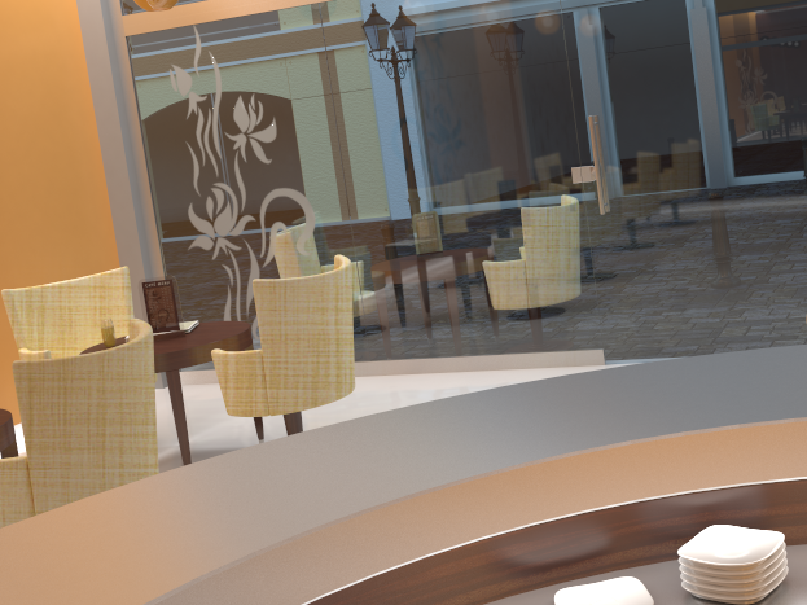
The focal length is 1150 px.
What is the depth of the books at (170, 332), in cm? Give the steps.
Endpoints: (117, 333), (199, 324)
Actual size ≈ 45.4 cm
Size in pixels = sqrt((199 - 117)^2 + (333 - 324)^2) = 82 px
Distance from the camera = focal length * actual size / size in pixels = 1150 * 45.4 / 82 = 636.7 cm
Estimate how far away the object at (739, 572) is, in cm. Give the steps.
Endpoints: (681, 575), (786, 563)
Actual size ≈ 17.4 cm
Size in pixels = sqrt((786 - 681)^2 + (575 - 563)^2) = 106 px
Distance from the camera = focal length * actual size / size in pixels = 1150 * 17.4 / 106 = 188.8 cm
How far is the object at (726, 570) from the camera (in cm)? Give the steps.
Endpoints: (681, 574), (786, 559)
Actual size ≈ 17.3 cm
Size in pixels = sqrt((786 - 681)^2 + (574 - 559)^2) = 106 px
Distance from the camera = focal length * actual size / size in pixels = 1150 * 17.3 / 106 = 187.7 cm
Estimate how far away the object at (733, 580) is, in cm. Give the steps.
Endpoints: (681, 582), (786, 576)
Actual size ≈ 17.3 cm
Size in pixels = sqrt((786 - 681)^2 + (582 - 576)^2) = 105 px
Distance from the camera = focal length * actual size / size in pixels = 1150 * 17.3 / 105 = 189.5 cm
